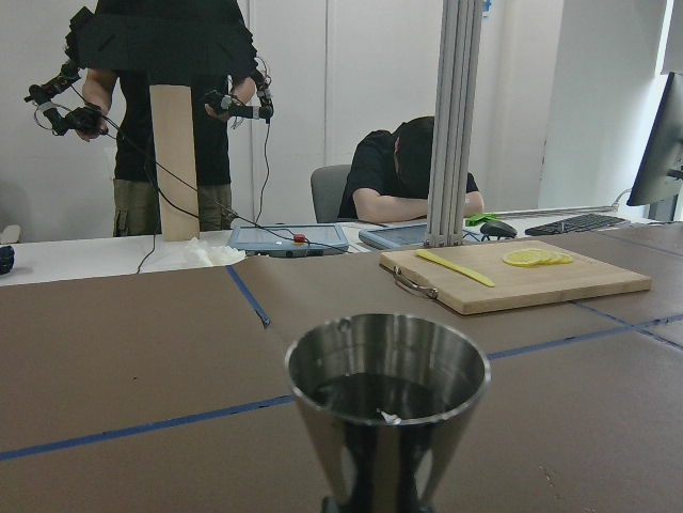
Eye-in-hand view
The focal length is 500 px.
- How far do you reckon the point at (94, 254) is from the point at (375, 488) in centimeters? Number only.
= 116
- Which is closer to where the photo was taken from, the point at (387, 460) or the point at (127, 228)?
= point at (387, 460)
- From the point at (127, 228), how far is the point at (342, 448) in centimeters? Number only.
= 156
- Is the point at (94, 254) located more distant from the camera compared to the point at (342, 448)? Answer yes or no.
= yes
- What distance is the point at (374, 181) from the camera at in centimeters? Number only.
= 163
- Which of the two, the point at (375, 488) or the point at (636, 419), is further from the camera?
= point at (636, 419)
- Tell me the distance between the point at (387, 460) and the point at (374, 181). Give it in centimeters. Number only.
= 149
